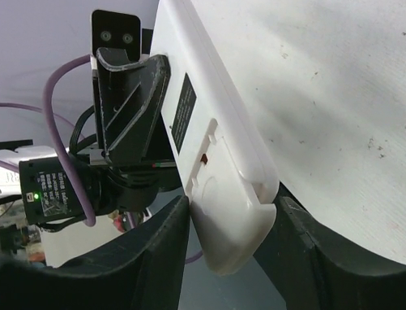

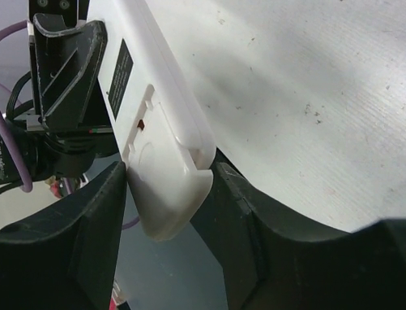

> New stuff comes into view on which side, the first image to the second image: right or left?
right
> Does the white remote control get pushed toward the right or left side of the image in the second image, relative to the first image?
left
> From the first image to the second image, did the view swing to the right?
yes
